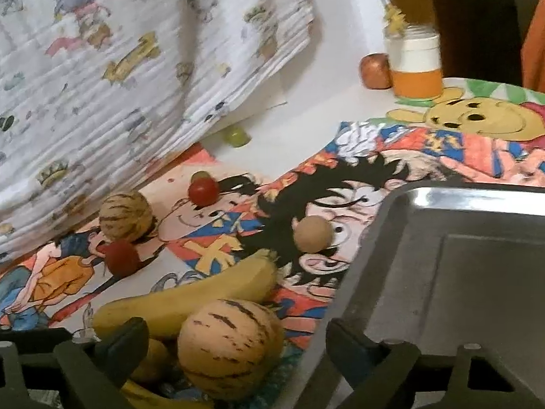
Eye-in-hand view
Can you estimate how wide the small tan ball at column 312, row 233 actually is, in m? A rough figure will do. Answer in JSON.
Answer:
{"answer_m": 0.03}
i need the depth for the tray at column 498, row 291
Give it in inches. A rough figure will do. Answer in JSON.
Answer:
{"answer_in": 7}
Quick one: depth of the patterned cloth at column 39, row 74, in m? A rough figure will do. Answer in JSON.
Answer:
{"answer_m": 0.29}
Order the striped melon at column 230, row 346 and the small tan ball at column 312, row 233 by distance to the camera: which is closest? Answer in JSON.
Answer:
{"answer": "striped melon"}
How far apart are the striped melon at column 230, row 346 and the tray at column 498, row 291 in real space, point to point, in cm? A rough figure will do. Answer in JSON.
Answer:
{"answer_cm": 16}
